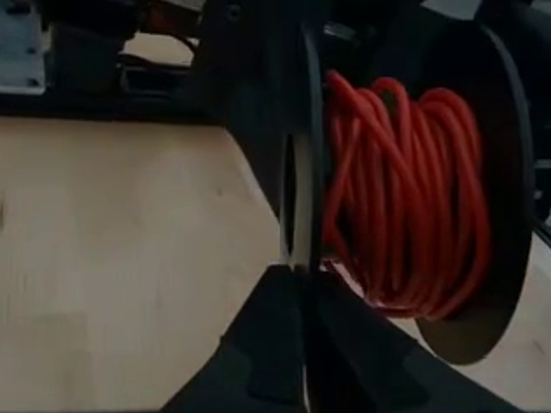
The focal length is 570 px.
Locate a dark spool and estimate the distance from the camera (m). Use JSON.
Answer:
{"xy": [488, 214], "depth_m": 0.105}

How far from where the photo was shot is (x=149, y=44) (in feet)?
1.83

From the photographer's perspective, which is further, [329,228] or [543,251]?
[543,251]

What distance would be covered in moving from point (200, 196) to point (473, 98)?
0.30m

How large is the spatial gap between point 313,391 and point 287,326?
0.058 feet

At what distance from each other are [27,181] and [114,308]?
12.2 cm

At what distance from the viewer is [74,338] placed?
0.28 metres

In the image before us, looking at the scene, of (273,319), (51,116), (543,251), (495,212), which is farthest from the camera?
(543,251)

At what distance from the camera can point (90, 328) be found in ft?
0.95

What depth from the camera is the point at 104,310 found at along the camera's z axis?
30.0 centimetres

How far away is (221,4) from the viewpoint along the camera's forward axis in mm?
174

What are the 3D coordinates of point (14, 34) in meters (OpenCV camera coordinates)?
(-0.220, -0.145, 0.466)

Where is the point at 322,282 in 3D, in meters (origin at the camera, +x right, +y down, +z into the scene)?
(0.008, 0.013, 0.098)

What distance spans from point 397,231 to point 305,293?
0.02m

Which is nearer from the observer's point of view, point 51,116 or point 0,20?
point 51,116

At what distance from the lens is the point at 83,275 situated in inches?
12.41

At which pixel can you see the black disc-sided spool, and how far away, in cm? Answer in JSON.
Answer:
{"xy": [488, 179], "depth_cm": 10.6}

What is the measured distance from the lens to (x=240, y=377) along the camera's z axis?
2.59 inches

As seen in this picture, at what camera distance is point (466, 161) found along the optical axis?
0.345 feet
